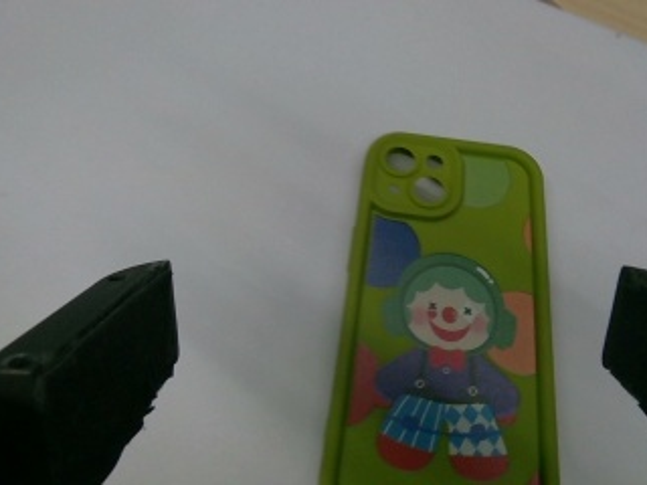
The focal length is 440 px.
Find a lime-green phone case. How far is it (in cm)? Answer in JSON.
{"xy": [441, 417], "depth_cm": 15.1}
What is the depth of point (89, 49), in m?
0.225
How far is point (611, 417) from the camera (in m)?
0.153
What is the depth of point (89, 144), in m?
0.201
